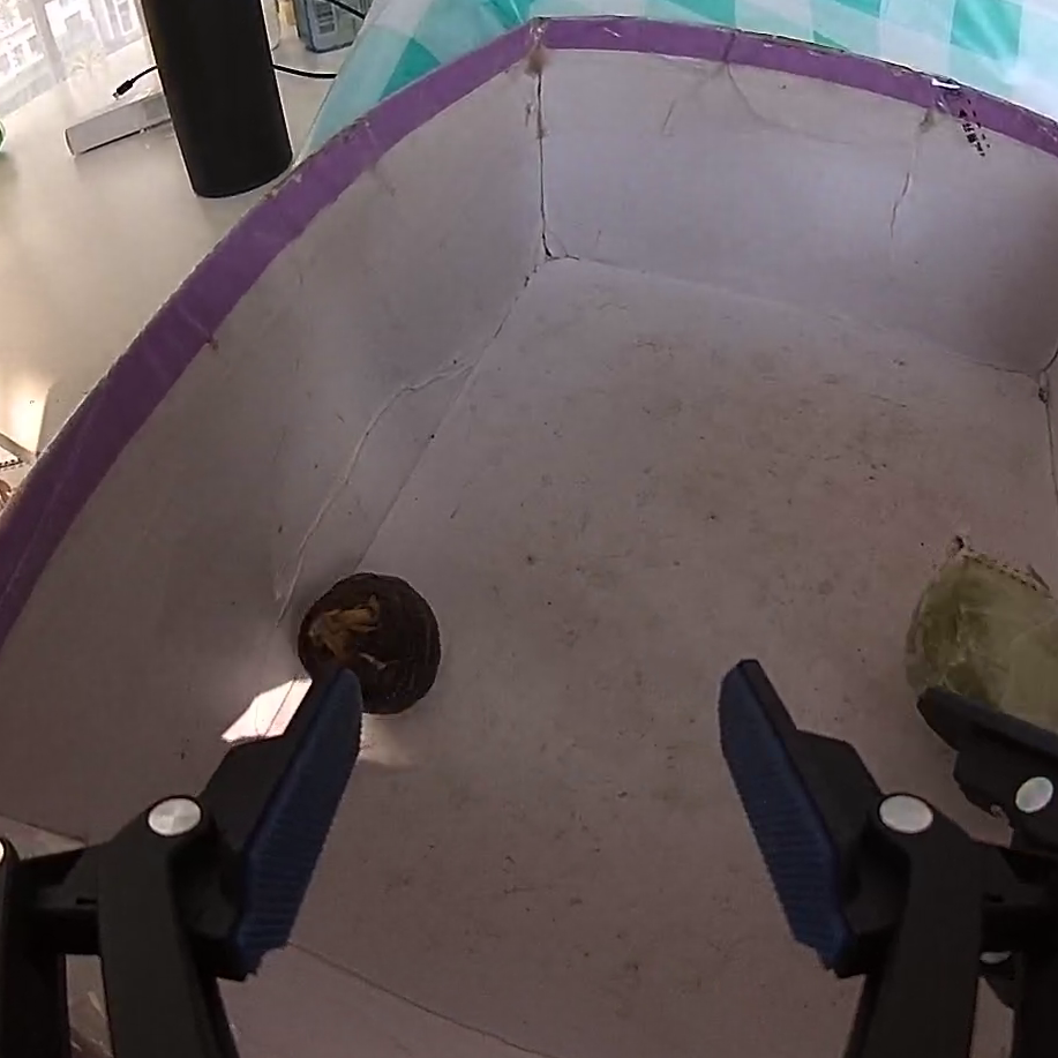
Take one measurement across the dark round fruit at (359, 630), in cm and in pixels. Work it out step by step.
Real span: about 4.1 cm
Edges: (312, 603), (437, 677)
Span in pixels = sqrt((437 - 312)^2 + (677 - 603)^2) = 145 px
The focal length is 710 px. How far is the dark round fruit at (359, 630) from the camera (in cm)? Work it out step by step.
Depth = focal length * real span / span in pixels = 710 * 4.1 / 145 = 20.1 cm
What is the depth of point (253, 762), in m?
0.086
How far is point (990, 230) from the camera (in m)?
0.228
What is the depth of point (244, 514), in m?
0.169
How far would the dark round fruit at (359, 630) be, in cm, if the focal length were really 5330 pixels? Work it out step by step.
Depth = focal length * real span / span in pixels = 5330 * 4.1 / 145 = 150.7 cm
